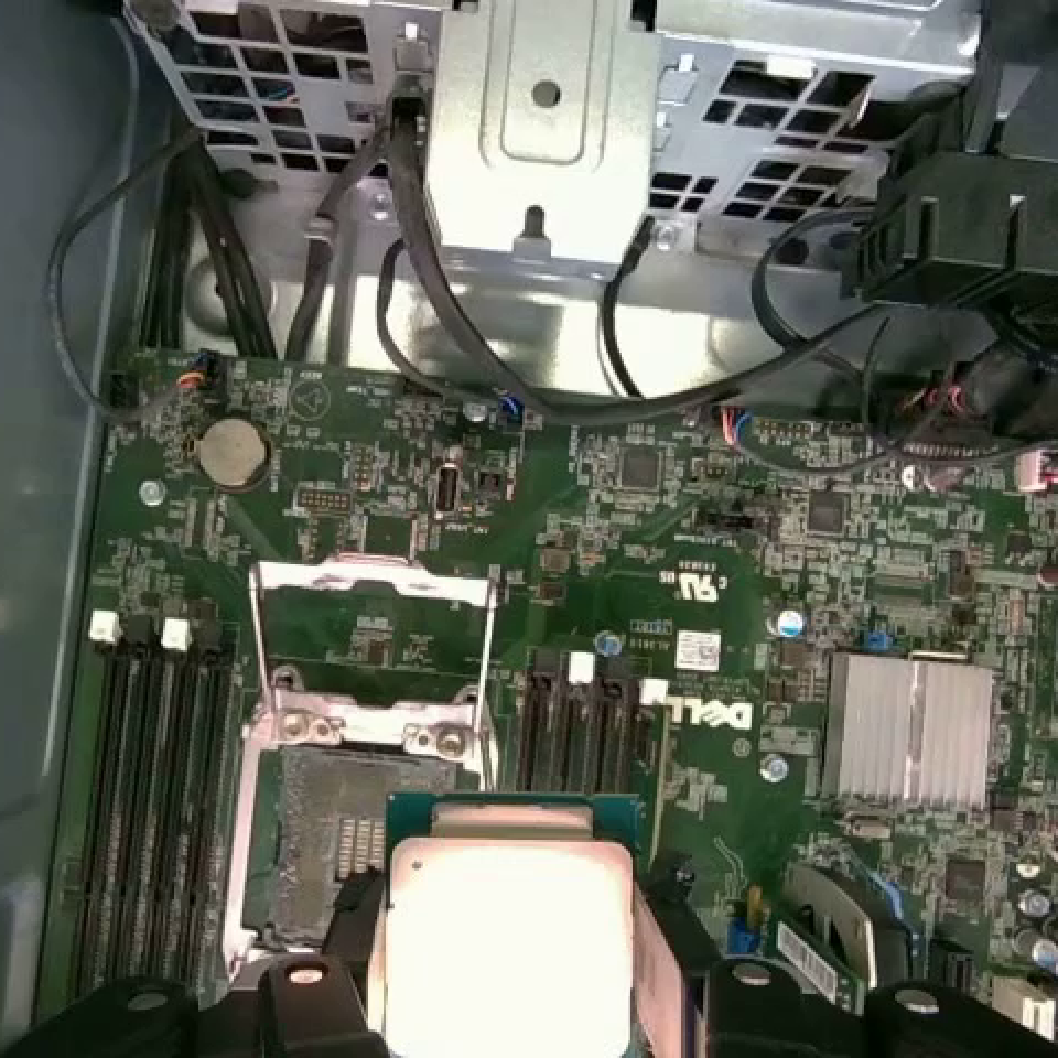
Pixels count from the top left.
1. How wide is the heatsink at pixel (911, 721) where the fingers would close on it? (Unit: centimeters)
4.7 cm
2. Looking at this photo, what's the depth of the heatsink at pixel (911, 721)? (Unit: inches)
10.0 in
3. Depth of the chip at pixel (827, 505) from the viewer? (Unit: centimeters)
26.7 cm
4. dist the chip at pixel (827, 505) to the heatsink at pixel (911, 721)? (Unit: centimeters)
6.8 cm
